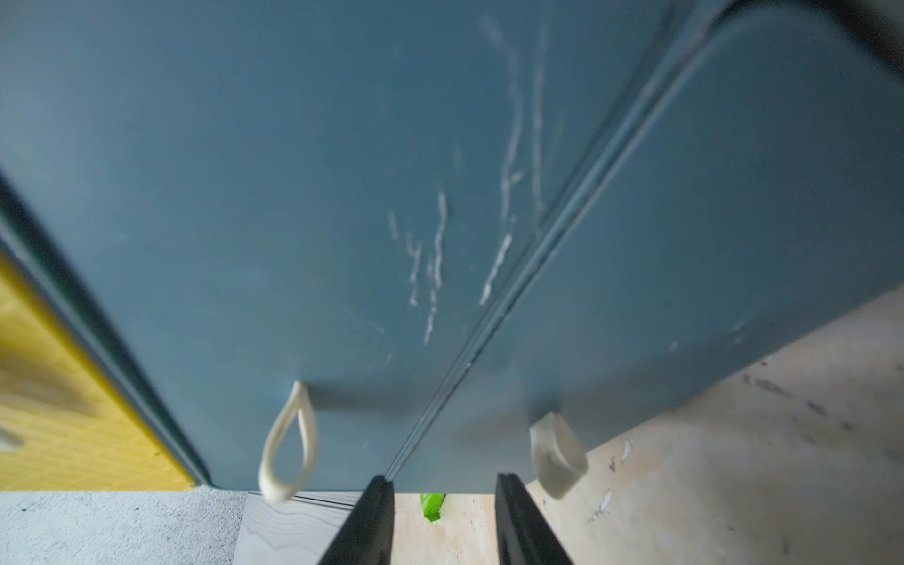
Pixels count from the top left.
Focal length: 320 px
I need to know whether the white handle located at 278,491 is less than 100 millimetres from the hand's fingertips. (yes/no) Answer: yes
